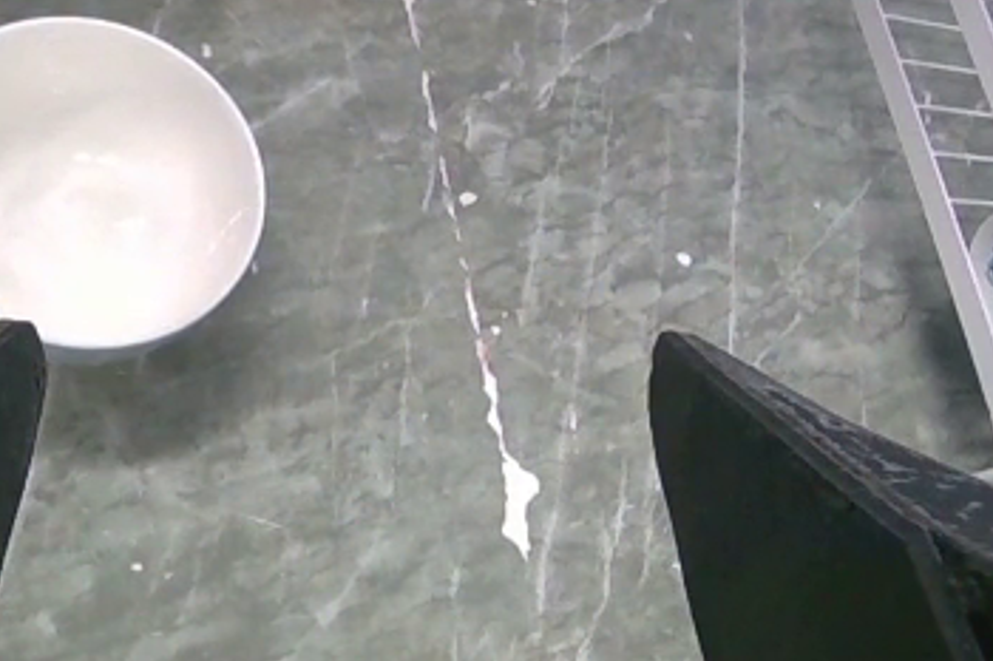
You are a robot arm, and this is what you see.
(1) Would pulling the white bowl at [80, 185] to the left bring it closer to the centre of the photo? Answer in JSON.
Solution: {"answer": "no"}
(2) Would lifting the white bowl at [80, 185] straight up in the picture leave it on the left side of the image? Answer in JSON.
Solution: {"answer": "yes"}
